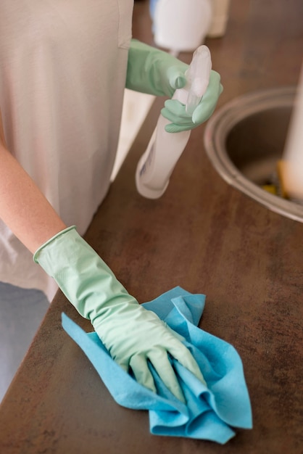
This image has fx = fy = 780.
(1) What is the depth value of the blue cleaning cloth seen at (x=200, y=399)?
(A) 0.512 metres
(B) 1.070 metres
Solution: B
(2) Check the length of the green rubber glove seen at (x=114, y=311).
(A) 0.189 metres
(B) 0.504 metres
(C) 0.309 metres
(D) 0.821 metres
Solution: C
(3) Which is the closer of the two, the white spray bottle seen at (x=172, y=142) or the glove cuff seen at (x=51, y=241)?
(A) the white spray bottle
(B) the glove cuff
Solution: B
(4) What is the longest dimension of the glove cuff seen at (x=51, y=241)?
(A) 0.166 metres
(B) 0.346 metres
(C) 0.079 metres
Solution: C
(5) Can u tell how long the white spray bottle seen at (x=172, y=142) is
(A) 0.438 metres
(B) 0.278 metres
Solution: B
